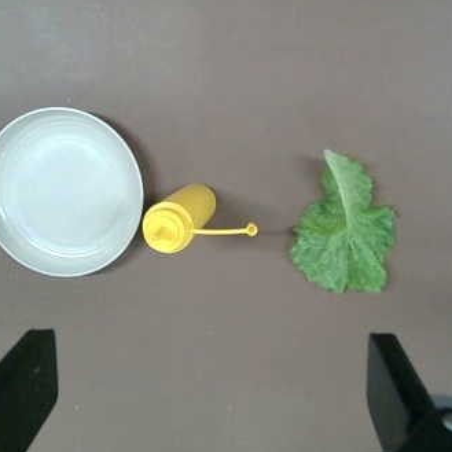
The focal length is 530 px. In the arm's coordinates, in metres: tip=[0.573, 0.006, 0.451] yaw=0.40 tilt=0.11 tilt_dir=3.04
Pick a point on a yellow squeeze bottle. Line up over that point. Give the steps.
Yellow squeeze bottle: at (171, 224)
Spot straight below the gripper: (278, 179)
Error right in the image ≈ -0.090 m
Error up in the image ≈ -0.023 m
Image right, in the arm's axes = (cos(yaw), sin(yaw)) = (cos(0.40), sin(0.40)) = (0.921, 0.389)
Image up, in the arm's axes = (-sin(yaw), cos(yaw)) = (-0.389, 0.921)
Move = error right * image right + error up * image up = -0.090 * (0.921, 0.389) + (-0.023) * (-0.389, 0.921) = (-0.074, -0.056) m
New position = tip + move = (0.573, 0.006) + (-0.074, -0.056) = (0.499, -0.050) m
Distance to move = sqrt((-0.074)^2 + (-0.056)^2) = 0.093 m
Lined up before moving (within 0.02 m)? 0.093 >= 0.02, so no
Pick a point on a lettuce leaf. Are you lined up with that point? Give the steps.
Lettuce leaf: at (345, 242)
Spot straight below the gripper: (278, 179)
Error right in the image ≈ 0.074 m
Error up in the image ≈ -0.069 m
Image right, in the arm's axes = (cos(yaw), sin(yaw)) = (cos(0.40), sin(0.40)) = (0.921, 0.389)
Image up, in the arm's axes = (-sin(yaw), cos(yaw)) = (-0.389, 0.921)
Move = error right * image right + error up * image up = 0.074 * (0.921, 0.389) + (-0.069) * (-0.389, 0.921) = (0.095, -0.035) m
New position = tip + move = (0.573, 0.006) + (0.095, -0.035) = (0.668, -0.029) m
Distance to move = sqrt(0.095^2 + (-0.035)^2) = 0.101 m
Lined up (within 0.02 m)? 0.101 >= 0.02, so no
